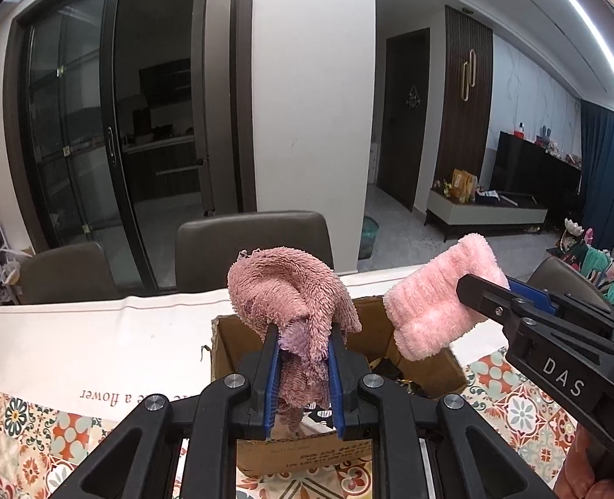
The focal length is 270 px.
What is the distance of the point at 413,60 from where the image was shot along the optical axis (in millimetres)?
2169

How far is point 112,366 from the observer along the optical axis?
1.113ft

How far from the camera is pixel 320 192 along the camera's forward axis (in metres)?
1.345

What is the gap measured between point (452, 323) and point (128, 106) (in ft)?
12.203

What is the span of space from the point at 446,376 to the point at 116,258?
1.794m

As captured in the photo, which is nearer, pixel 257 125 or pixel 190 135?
pixel 257 125

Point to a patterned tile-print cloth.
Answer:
(30, 437)

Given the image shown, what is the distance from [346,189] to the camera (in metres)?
1.364

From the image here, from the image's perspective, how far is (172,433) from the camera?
0.060m

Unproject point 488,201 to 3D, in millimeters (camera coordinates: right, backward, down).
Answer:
(1782, -2134, -489)

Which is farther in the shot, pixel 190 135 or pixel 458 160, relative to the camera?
pixel 190 135

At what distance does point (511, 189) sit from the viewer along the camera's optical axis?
2364mm

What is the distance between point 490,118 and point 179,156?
3.455 meters

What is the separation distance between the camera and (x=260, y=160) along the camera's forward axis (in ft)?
3.921

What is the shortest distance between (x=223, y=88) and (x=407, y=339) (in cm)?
134.0

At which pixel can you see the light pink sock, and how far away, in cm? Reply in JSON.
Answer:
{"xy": [436, 303], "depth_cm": 14.5}

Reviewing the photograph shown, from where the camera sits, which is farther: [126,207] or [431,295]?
[126,207]

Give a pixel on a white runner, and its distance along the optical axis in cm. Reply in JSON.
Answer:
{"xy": [90, 346], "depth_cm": 36.5}

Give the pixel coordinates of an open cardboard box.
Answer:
(229,350)

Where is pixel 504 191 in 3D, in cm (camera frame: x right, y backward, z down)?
(223.8, -236.1, -69.5)

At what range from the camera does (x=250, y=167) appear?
1.204m

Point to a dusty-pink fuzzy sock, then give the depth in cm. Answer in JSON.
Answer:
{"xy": [289, 298], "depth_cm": 11.4}
